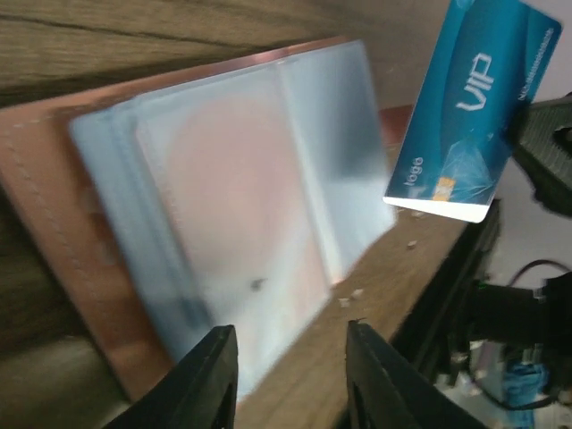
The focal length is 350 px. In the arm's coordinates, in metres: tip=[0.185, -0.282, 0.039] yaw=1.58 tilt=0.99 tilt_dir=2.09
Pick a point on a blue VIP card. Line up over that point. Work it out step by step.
Blue VIP card: at (495, 44)
Spot straight below the gripper: (239, 330)
Offset right in the picture ≈ 0.078 m
Offset up in the picture ≈ 0.099 m
Picture right, in the arm's axes = (cos(yaw), sin(yaw)) = (cos(1.58), sin(1.58)) = (-0.009, 1.000)
Picture up, in the arm's axes = (-sin(yaw), cos(yaw)) = (-1.000, -0.009)
Move = offset right × picture right + offset up × picture up = 0.078 × (-0.009, 1.000) + 0.099 × (-1.000, -0.009) = (-0.100, 0.077) m
Goal = tip + move = (0.185, -0.282) + (-0.100, 0.077) = (0.085, -0.205) m
Distance to move = √((-0.100)² + 0.077²) = 0.126 m
Lined up before the move (within 0.02 m)? 0.126 ≥ 0.02, so no
